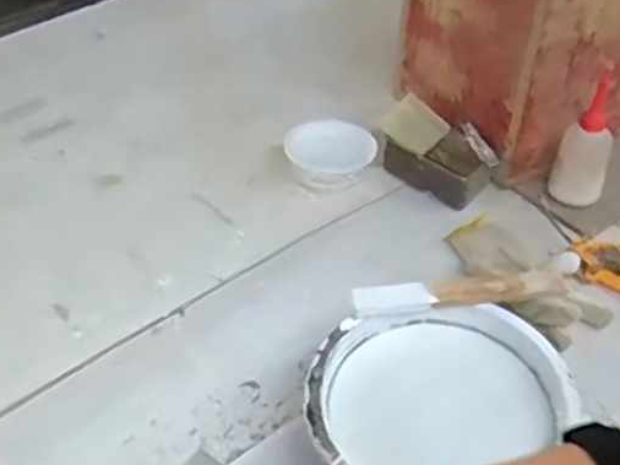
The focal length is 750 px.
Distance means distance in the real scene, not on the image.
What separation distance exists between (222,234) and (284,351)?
0.178m

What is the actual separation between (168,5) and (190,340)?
77.6cm

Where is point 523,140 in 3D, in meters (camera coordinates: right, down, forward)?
(0.258, -0.111, 0.901)

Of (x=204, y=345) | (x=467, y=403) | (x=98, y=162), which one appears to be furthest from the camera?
(x=98, y=162)

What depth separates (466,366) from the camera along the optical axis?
2.265 ft

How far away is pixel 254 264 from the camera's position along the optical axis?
2.811ft

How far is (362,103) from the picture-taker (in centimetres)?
109.5

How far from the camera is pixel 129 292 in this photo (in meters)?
0.827

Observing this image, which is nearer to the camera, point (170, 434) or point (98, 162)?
point (170, 434)

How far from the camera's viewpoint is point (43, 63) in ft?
3.916

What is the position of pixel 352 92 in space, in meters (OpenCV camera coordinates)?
(0.063, -0.210, 1.118)

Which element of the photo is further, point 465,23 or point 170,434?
point 465,23

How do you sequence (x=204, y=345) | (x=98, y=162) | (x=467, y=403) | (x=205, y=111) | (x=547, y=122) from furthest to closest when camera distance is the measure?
(x=205, y=111) > (x=98, y=162) > (x=547, y=122) > (x=204, y=345) > (x=467, y=403)

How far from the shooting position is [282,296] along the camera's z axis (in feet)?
2.740

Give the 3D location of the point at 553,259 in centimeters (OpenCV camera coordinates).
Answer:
(27.8, 3.0, 85.6)

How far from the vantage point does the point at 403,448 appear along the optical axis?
2.141ft

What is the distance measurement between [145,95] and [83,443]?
59.7 cm

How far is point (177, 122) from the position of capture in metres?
1.101

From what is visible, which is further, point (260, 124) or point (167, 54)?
point (167, 54)

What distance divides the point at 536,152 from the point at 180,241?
0.448m

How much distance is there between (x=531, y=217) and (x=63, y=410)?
1.844 feet

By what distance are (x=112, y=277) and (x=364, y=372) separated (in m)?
0.318

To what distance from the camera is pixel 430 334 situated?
2.369ft
